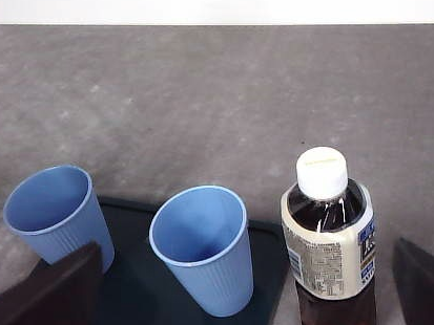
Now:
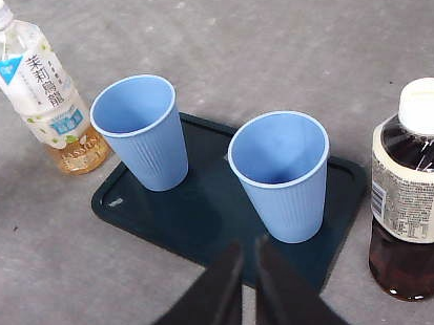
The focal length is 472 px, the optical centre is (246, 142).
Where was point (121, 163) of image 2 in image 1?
[41, 259]
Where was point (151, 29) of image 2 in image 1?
[67, 115]
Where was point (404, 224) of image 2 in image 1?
[321, 284]
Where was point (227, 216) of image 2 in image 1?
[159, 298]
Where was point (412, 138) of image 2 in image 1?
[313, 204]
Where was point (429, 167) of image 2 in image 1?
[331, 228]
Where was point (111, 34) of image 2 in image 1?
[25, 124]
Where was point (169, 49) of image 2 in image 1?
[87, 133]
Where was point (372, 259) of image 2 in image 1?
[304, 320]
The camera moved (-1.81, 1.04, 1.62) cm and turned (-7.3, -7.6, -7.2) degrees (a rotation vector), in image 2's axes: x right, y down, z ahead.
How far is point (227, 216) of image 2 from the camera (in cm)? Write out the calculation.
In image 1: (159, 298)
Lens distortion: small
With the camera's turn undone = (159, 298) rotated by (7.3, 7.6, 7.2) degrees = (210, 224)
Shift in x = 210 - 227 = -17 px
Pixels from centre = 210 - 246 = -36 px
Depth = (focal length · move right - pixels from centre · move ahead) / shift = (472 · (-1.81) - (-36) · 1.62) / (-17) = (-854.32 - (-58.32)) / (-17) = -796 / (-17) = 46.8 cm
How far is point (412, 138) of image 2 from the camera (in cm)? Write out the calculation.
In image 1: (313, 204)
Lens distortion: small
With the camera's turn undone = (313, 204) rotated by (7.3, 7.6, 7.2) degrees = (373, 156)
Shift in x = 373 - 412 = -39 px
Pixels from centre = 373 - 246 = 127 px
Depth = (focal length · move right - pixels from centre · move ahead) / shift = (472 · (-1.81) - 127 · 1.62) / (-39) = (-854.32 - 205.74) / (-39) = -1060.06 / (-39) = 27.2 cm
